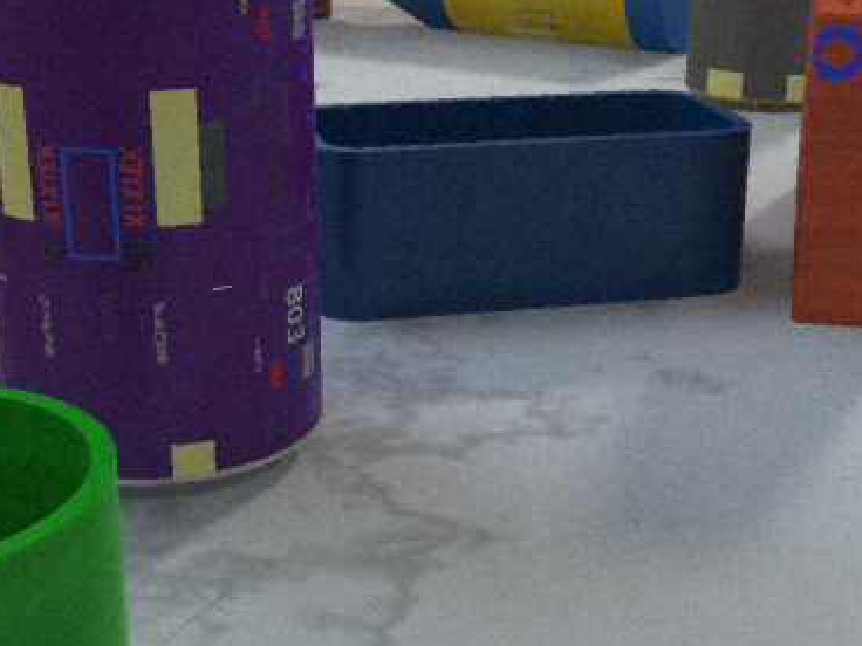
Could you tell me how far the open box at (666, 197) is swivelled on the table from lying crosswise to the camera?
13 degrees.
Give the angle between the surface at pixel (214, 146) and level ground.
90 degrees.
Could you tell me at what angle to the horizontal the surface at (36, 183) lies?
90 degrees.
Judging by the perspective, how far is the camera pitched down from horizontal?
20 degrees.
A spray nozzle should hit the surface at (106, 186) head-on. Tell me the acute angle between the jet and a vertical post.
90 degrees.
